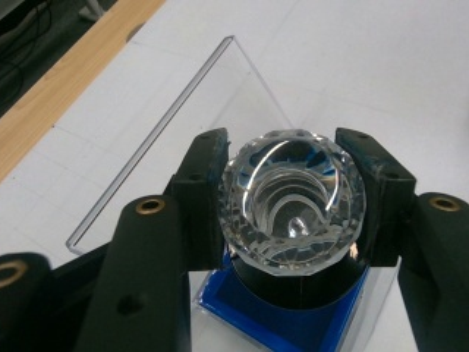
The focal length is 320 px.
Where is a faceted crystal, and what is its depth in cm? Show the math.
Location: (292, 187)
Edges: (220, 202), (364, 202)
Size in pixels = 364 - 220 = 144 px
True size ≈ 4.1 cm
Depth = focal length × true size / size in pixels = 320 × 4.1 / 144 = 9.1 cm
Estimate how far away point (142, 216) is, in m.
0.075
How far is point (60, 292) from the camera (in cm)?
6.7
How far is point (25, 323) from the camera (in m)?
0.053
